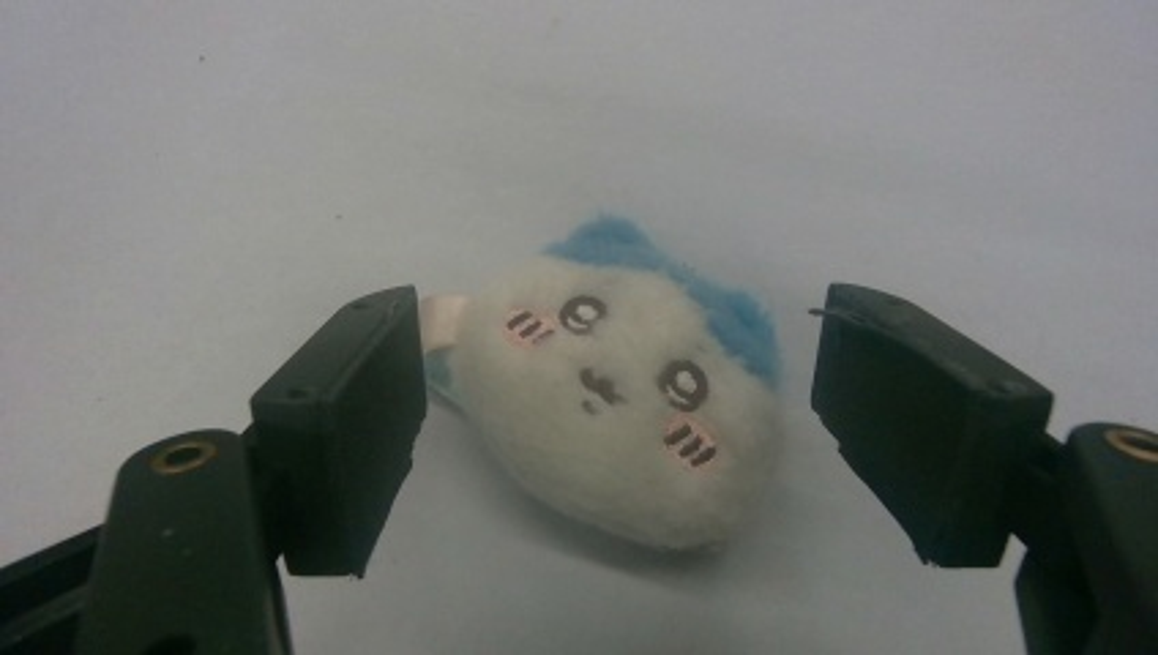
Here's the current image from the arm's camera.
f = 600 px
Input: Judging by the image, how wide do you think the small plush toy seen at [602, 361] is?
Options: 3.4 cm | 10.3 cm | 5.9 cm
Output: 5.9 cm
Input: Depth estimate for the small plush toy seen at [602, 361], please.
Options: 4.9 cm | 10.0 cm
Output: 10.0 cm
